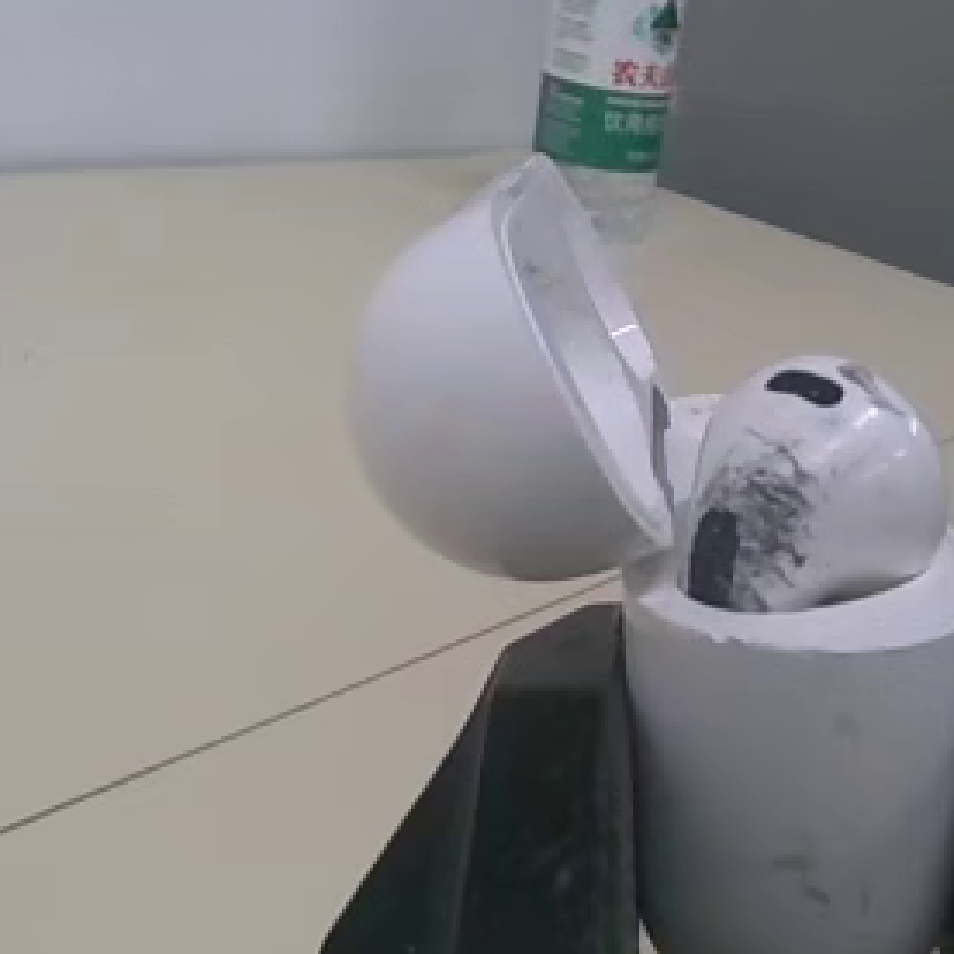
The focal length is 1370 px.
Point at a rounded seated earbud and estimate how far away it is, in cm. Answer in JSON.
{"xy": [820, 482], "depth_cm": 7.1}
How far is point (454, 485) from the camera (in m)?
0.07
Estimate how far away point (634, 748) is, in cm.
7.7
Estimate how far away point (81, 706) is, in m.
0.26
